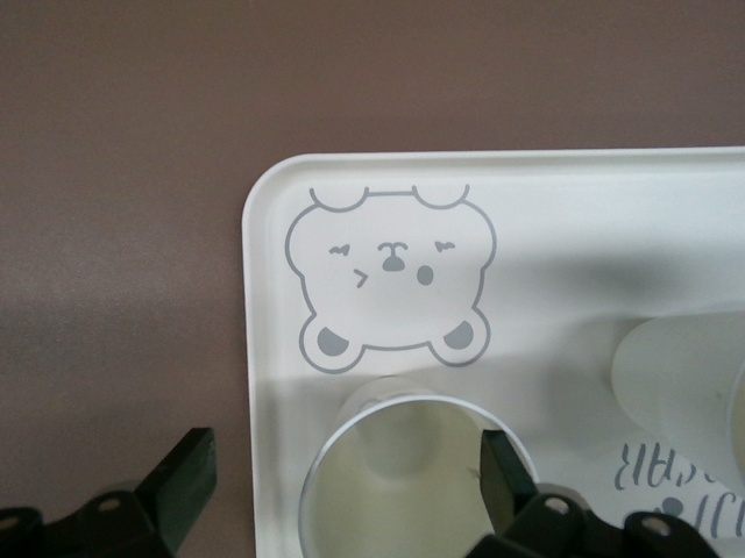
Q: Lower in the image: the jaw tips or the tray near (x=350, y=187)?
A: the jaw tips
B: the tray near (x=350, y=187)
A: A: the jaw tips
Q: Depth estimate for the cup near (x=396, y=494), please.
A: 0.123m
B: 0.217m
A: B: 0.217m
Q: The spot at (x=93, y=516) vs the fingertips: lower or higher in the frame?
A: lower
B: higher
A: A: lower
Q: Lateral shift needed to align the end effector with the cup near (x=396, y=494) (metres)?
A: right 0.020m
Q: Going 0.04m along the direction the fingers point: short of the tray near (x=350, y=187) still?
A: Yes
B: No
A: A: Yes
